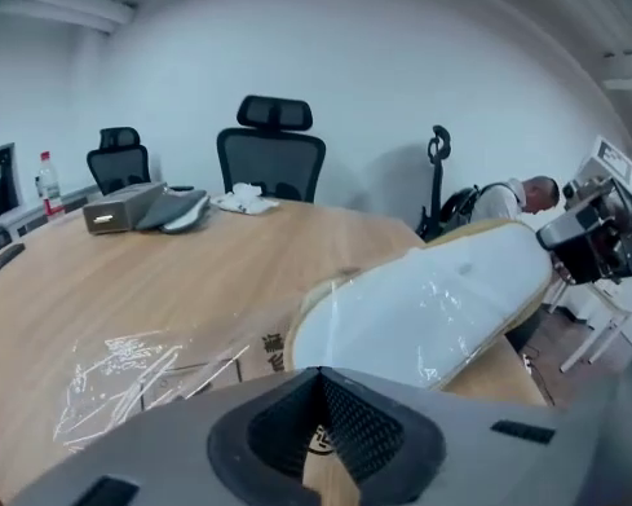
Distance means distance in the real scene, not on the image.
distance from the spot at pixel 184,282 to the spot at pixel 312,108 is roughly 142.3cm
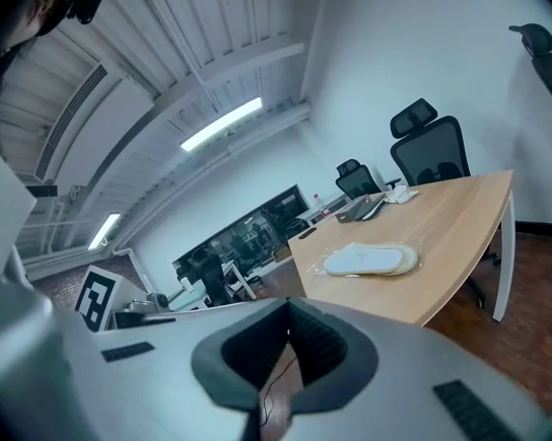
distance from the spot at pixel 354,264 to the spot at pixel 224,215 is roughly 330.1cm
